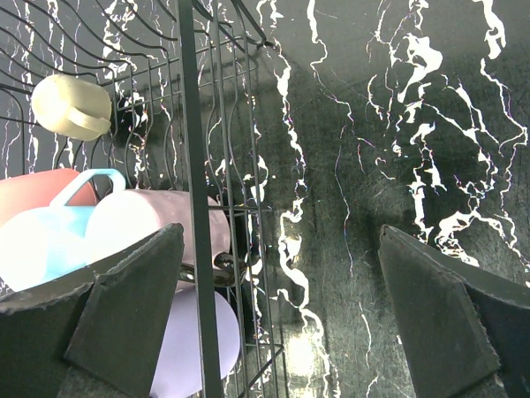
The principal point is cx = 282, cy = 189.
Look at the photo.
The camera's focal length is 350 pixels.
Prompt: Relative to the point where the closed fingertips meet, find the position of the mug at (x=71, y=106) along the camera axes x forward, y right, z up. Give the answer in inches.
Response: (7.7, -8.3, 4.1)

